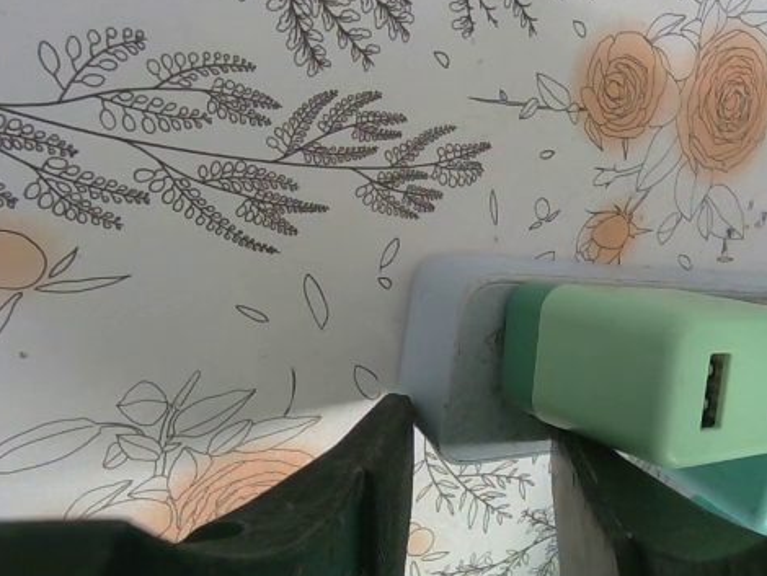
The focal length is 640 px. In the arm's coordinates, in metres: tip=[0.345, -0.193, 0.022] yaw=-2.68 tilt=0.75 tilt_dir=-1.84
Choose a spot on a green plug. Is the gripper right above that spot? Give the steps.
Green plug: at (684, 379)
Spot straight below the gripper: (478, 411)
Error right in the image ~ 0.004 m
Error up in the image ~ 0.027 m
Image right, in the arm's axes = (cos(yaw), sin(yaw)) = (cos(-2.68), sin(-2.68)) = (-0.895, -0.445)
Image up, in the arm's axes = (-sin(yaw), cos(yaw)) = (0.445, -0.895)
Move = error right * image right + error up * image up = 0.004 * (-0.895, -0.445) + 0.027 * (0.445, -0.895) = (0.008, -0.026) m
New position = tip + move = (0.345, -0.193) + (0.008, -0.026) = (0.353, -0.219) m
Distance to move = sqrt(0.008**2 + (-0.026)**2) = 0.027 m
Lined up (within 0.02 m)? 0.027 >= 0.02, so no
